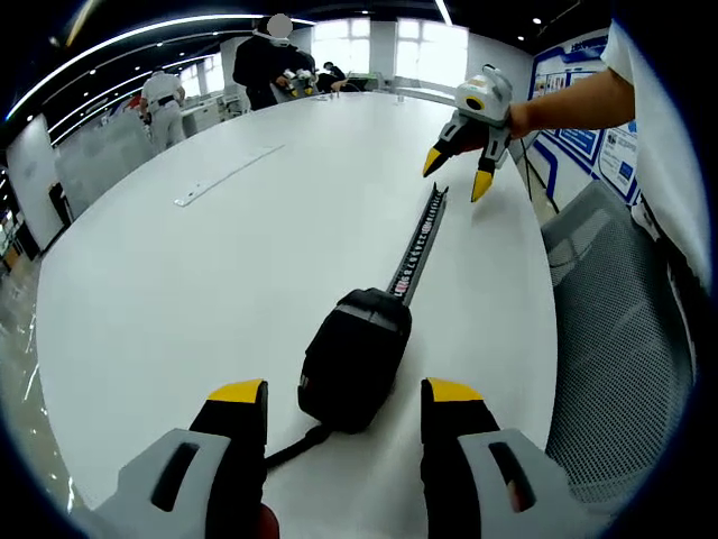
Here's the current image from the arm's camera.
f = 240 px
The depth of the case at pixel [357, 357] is 0.101m.
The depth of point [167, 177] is 0.431m.
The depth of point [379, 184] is 0.368m.
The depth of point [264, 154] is 0.468m.
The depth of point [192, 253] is 0.256m.
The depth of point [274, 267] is 0.245m.
